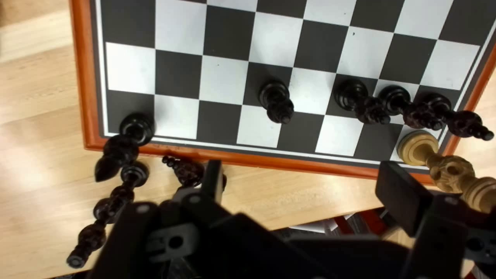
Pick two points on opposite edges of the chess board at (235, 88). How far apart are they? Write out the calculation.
Real size ≈ 37.3 cm
Edge pixels: (81, 88), (481, 88)
Size in pixels = 481 − 81 = 400 px
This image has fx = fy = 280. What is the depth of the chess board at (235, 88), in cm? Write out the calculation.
Distance = focal length × real size / size in pixels = 280 × 37.3 / 400 = 26.1 cm
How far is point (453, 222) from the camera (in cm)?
9.4
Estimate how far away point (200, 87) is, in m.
0.255
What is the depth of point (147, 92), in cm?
25.5
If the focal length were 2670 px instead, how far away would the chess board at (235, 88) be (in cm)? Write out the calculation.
Distance = focal length × real size / size in pixels = 2670 × 37.3 / 400 = 249.0 cm
